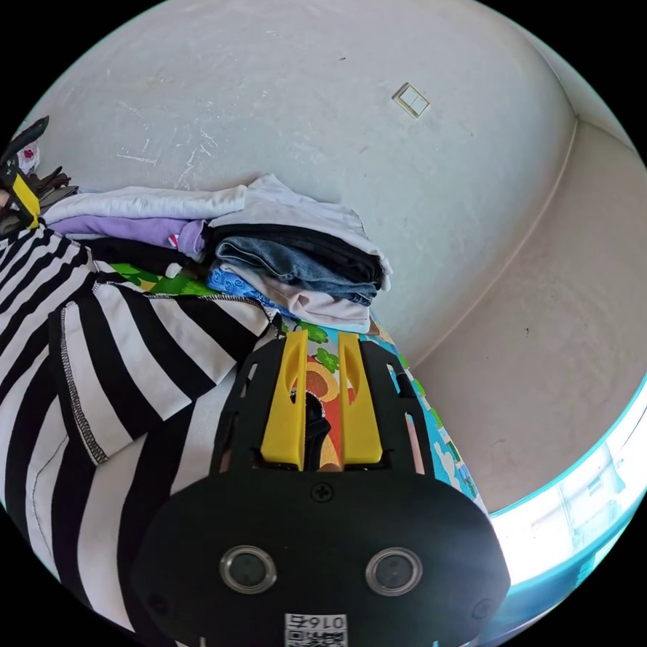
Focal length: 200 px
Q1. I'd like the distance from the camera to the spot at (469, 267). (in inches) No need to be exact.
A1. 41 inches.

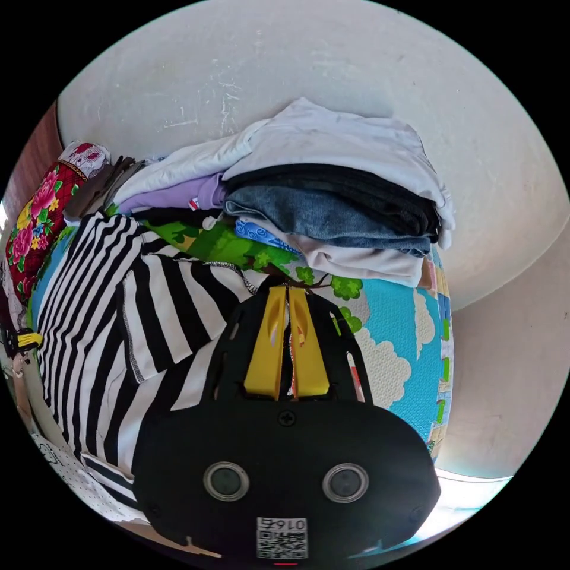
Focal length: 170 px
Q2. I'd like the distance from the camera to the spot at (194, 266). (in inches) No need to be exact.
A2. 11 inches.

